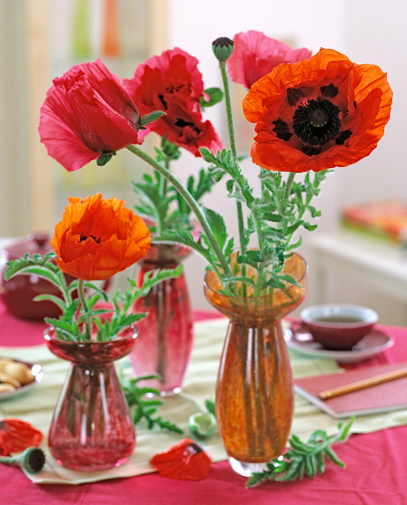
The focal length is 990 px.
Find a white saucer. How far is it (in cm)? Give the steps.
Pixel: (342, 356)
Edge pixels: (285, 340), (390, 346)
Span in pixels = sqrt((390 - 285)^2 + (346 - 340)^2) = 105 px
Actual span: about 14.6 cm
Distance = focal length * actual span / span in pixels = 990 * 14.6 / 105 = 137.7 cm
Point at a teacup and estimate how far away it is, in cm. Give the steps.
Pixel: (338, 323)
Edge pixels: (303, 323), (375, 323)
Span in pixels = 375 - 303 = 72 px
Actual span: about 10.0 cm
Distance = focal length * actual span / span in pixels = 990 * 10.0 / 72 = 137.5 cm
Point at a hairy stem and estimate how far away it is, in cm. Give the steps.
Pixel: (235, 158)
Edge pixels: (223, 61), (245, 296)
Span in pixels = sqrt((245 - 223)^2 + (296 - 61)^2) = 236 px
Actual span: about 23.0 cm
Distance = focal length * actual span / span in pixels = 990 * 23.0 / 236 = 96.5 cm
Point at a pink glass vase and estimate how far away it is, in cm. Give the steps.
Pixel: (164, 324)
Edge pixels: (162, 394), (166, 245)
Span in pixels = sqrt((166 - 162)^2 + (394 - 245)^2) = 149 px
Actual span: about 18.4 cm
Distance = focal length * actual span / span in pixels = 990 * 18.4 / 149 = 122.3 cm
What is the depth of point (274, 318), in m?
1.013
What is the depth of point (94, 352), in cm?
102.6
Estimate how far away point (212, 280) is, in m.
1.031
